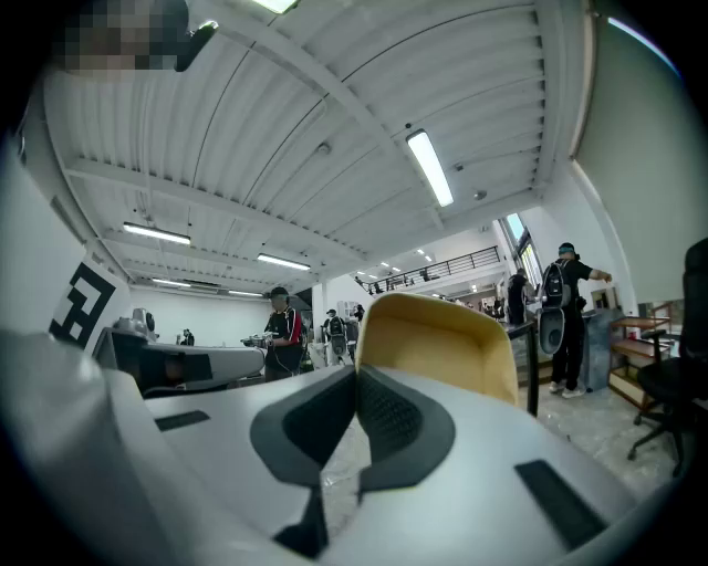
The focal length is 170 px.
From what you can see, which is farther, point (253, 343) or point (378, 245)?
point (378, 245)

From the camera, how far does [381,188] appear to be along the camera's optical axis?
6.694ft

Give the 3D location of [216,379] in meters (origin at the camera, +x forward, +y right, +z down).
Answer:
(0.092, -0.104, 0.073)

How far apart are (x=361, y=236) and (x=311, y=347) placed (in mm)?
3034

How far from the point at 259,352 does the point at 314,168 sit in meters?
2.041

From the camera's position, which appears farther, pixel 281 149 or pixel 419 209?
pixel 419 209

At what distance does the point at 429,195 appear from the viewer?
6.879 feet

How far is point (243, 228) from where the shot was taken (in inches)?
94.76

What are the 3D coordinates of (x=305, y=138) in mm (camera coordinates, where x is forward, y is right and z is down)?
(1270, -481, -1373)

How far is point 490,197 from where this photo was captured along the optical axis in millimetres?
2185

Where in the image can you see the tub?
(436, 349)

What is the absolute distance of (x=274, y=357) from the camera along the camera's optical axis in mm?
1579

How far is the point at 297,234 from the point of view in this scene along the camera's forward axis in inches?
104.08

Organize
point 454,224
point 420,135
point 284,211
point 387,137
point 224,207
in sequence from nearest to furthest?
1. point 420,135
2. point 387,137
3. point 224,207
4. point 284,211
5. point 454,224

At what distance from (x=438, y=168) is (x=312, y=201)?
1.611 meters

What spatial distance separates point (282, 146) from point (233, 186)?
2.751ft

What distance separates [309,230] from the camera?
9.105ft

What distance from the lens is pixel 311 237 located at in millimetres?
2858
